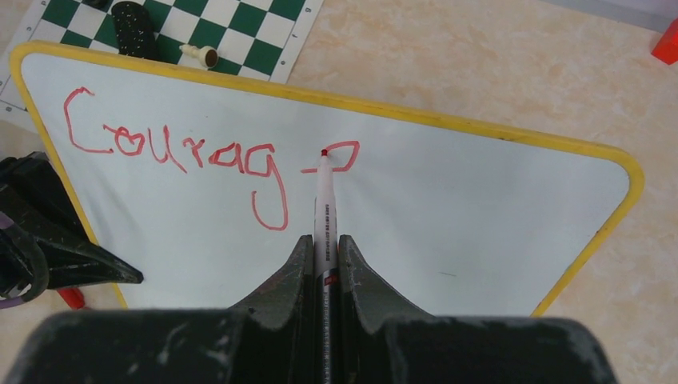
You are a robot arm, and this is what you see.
<question>Depth-wise, which is further back, the spot at column 87, row 130 or the red marker at column 324, row 200? Reply in plain English.</question>
<answer>The spot at column 87, row 130 is deeper.</answer>
<question>What's the distance to the whiteboard at column 448, row 224 from the camera position (centimetres)? Reply in plain English.</question>
<answer>Roughly 20.4 centimetres from the viewpoint.</answer>
<question>I want to know how far the spot at column 560, row 251 is from the camera. (in centimetres) Reply in plain English.</question>
<answer>Somewhere near 20.0 centimetres.</answer>
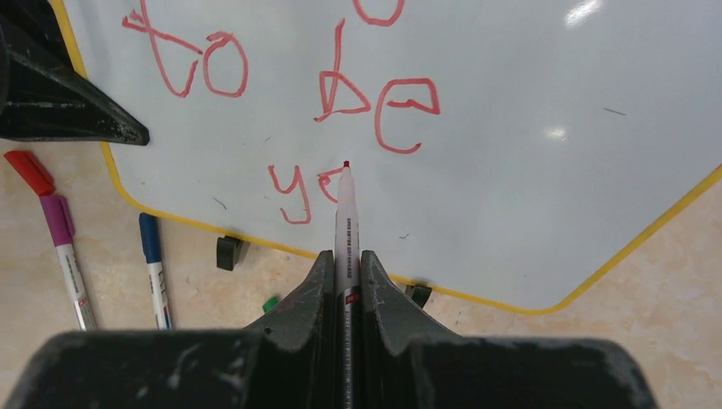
<question>Depth-wise, which is further back, the red marker at column 345, row 214 or the spot at column 667, row 276? Reply in plain English.</question>
<answer>The spot at column 667, row 276 is deeper.</answer>
<question>What's the distance to the spot at column 387, row 92 from the camera position (centimetres)? Reply in plain English.</question>
<answer>Roughly 18.6 centimetres from the viewpoint.</answer>
<question>I want to know how far the spot at column 519, row 261 is from the camera. (in centimetres) Reply in plain English.</question>
<answer>Somewhere near 25.4 centimetres.</answer>
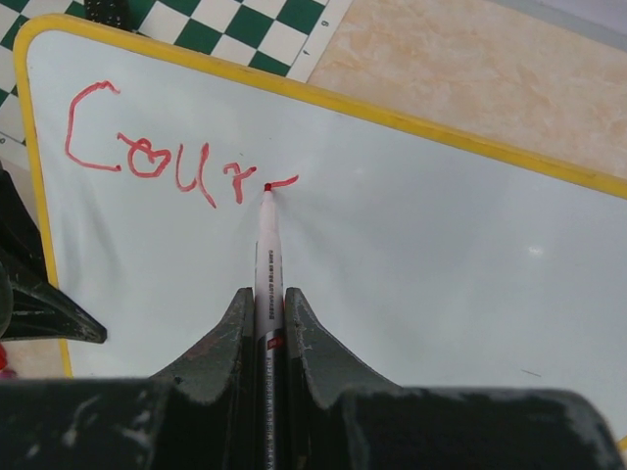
<question>Depth-wise, which is further back, the red marker at column 268, row 245 or the spot at column 404, row 325? Reply in plain English.</question>
<answer>The spot at column 404, row 325 is deeper.</answer>
<question>What's the distance to the spot at column 616, row 21 from the camera position (centimetres)? Reply in plain English.</question>
<answer>Roughly 44.3 centimetres from the viewpoint.</answer>
<question>I want to know how far the spot at column 505, row 366 is from the camera. (in centimetres) Reply in plain English.</question>
<answer>Somewhere near 22.6 centimetres.</answer>
